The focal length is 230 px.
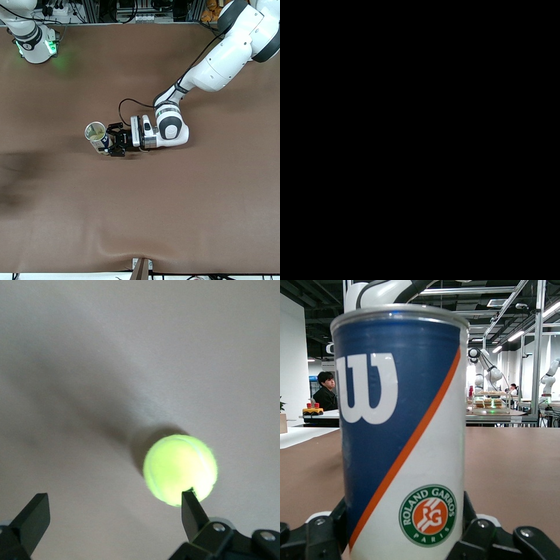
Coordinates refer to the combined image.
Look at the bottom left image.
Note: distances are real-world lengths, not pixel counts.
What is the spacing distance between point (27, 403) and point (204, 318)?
193 mm

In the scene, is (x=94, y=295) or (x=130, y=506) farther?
(x=130, y=506)

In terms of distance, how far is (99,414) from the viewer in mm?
225

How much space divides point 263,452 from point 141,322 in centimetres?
18.9

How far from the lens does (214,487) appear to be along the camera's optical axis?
0.249m

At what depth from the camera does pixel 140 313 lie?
0.218 meters

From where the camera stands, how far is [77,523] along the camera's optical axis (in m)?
0.236

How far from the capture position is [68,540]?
0.777ft

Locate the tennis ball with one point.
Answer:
[180, 469]

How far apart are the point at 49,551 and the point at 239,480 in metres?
0.220

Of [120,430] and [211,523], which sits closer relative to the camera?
[211,523]

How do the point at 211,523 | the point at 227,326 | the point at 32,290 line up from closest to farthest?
the point at 211,523 < the point at 32,290 < the point at 227,326

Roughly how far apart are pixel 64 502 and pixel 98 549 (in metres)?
0.065

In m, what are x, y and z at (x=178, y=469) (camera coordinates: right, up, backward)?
(0.031, -0.040, -0.183)

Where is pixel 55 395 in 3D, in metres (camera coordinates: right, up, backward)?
(-0.083, 0.024, -0.218)

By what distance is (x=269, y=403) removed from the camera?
0.796ft

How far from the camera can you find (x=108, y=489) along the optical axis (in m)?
0.235

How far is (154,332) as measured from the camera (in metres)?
0.222
